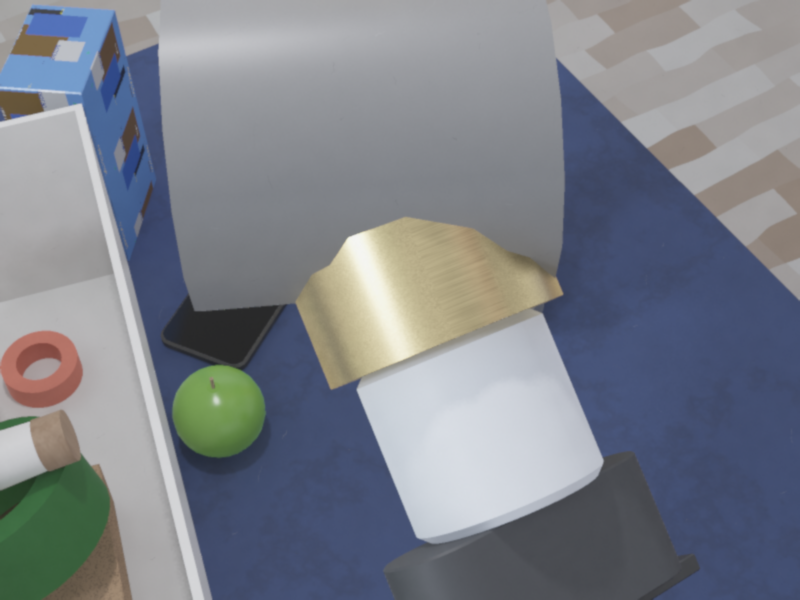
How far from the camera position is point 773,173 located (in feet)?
6.722

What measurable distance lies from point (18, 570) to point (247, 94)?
0.445 metres

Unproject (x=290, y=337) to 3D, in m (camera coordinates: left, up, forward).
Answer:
(0.080, -0.027, 0.973)

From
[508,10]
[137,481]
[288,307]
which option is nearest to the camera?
[508,10]

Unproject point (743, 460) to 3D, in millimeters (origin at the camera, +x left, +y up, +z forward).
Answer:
(-231, -108, 900)

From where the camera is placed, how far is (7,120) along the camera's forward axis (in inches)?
36.03

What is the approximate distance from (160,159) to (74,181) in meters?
0.166

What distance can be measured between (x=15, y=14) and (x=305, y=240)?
2.099m

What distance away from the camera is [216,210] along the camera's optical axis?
14.82 inches

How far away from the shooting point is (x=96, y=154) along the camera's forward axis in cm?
93.1

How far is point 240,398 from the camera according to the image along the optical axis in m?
0.878

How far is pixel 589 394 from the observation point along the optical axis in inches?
36.86

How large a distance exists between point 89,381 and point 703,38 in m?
1.565

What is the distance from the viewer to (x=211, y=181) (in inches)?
14.74

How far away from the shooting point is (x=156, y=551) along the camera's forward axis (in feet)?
2.839

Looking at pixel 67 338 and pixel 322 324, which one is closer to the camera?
pixel 322 324

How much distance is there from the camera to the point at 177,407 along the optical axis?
34.79 inches

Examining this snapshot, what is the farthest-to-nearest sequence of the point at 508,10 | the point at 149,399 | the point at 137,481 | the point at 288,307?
the point at 288,307, the point at 137,481, the point at 149,399, the point at 508,10

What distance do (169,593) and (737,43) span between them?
1.674 metres

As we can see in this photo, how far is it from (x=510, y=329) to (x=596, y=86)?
6.037 feet

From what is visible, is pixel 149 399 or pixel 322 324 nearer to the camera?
pixel 322 324

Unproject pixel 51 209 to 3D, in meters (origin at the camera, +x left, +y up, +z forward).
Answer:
(0.245, 0.064, 0.941)
